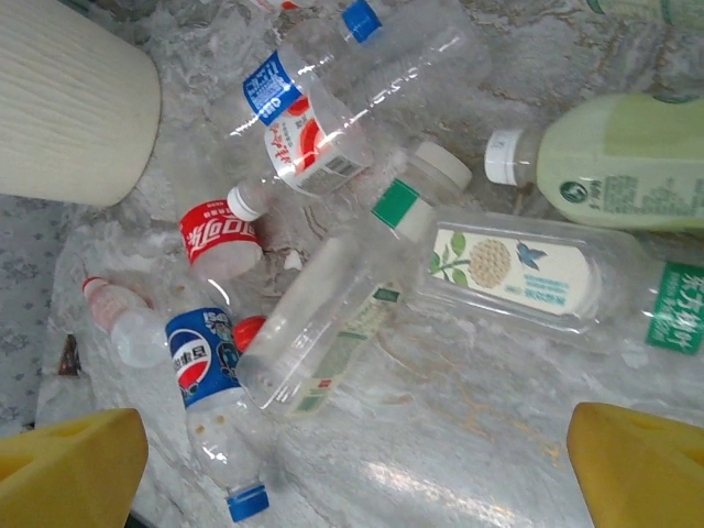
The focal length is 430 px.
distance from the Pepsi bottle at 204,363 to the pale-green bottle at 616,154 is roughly 31.9 centimetres
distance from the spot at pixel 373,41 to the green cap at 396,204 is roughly 10.6 centimetres
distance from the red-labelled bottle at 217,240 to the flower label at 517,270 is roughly 24.2 centimetres
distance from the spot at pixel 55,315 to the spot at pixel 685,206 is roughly 78.1 centimetres
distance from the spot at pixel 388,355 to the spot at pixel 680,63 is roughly 24.3 centimetres
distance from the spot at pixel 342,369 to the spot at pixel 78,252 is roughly 53.4 centimetres
